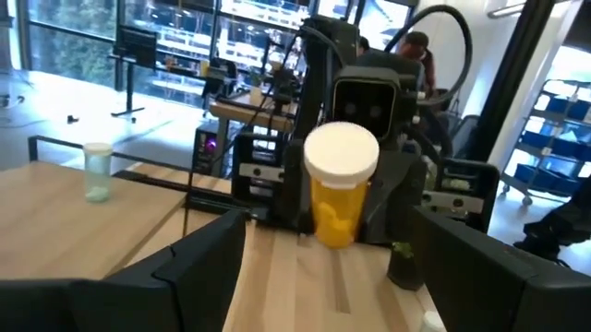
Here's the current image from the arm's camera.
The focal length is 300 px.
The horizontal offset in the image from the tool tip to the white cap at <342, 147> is 6 mm right.
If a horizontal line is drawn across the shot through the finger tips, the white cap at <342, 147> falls above it.
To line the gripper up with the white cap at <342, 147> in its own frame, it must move 26 mm up.
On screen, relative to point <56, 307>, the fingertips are higher.
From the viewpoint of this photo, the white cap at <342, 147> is 108 mm away.
